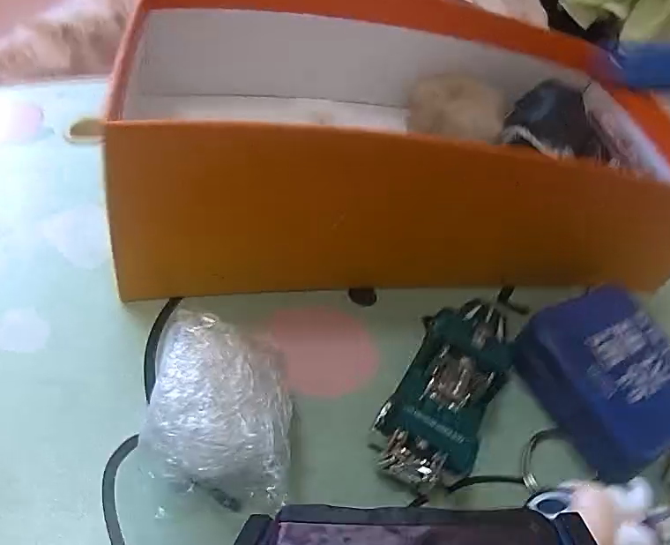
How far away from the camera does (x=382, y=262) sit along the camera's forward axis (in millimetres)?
201

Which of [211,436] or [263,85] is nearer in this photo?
[211,436]

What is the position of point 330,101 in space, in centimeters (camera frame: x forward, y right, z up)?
(29.5, -0.5, 9.6)

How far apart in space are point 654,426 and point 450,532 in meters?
0.12

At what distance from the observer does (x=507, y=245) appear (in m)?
0.21

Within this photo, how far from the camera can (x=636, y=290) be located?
0.827 feet

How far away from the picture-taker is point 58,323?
0.568 ft

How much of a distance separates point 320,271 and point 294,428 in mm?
59

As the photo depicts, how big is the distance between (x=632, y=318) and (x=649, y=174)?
0.11m

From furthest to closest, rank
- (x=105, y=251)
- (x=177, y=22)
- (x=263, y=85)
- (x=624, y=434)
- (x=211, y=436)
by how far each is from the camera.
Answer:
(x=263, y=85), (x=177, y=22), (x=105, y=251), (x=624, y=434), (x=211, y=436)

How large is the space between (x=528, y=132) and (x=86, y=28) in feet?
1.17

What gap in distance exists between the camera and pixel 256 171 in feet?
0.52

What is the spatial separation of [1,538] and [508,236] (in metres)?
0.20

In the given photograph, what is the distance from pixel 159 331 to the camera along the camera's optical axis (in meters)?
0.18

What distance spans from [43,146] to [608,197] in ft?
0.83

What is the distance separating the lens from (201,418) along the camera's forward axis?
5.39 inches

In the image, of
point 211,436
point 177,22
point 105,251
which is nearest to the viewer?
point 211,436

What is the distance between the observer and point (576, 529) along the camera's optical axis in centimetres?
9.0

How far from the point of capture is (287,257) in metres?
0.19

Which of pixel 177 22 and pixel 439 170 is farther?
pixel 177 22

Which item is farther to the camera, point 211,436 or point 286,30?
point 286,30

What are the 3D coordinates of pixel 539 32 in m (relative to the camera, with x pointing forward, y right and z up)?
(0.273, 0.107, 0.142)

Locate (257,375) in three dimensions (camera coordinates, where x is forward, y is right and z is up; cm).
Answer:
(15.4, -2.2, -2.9)
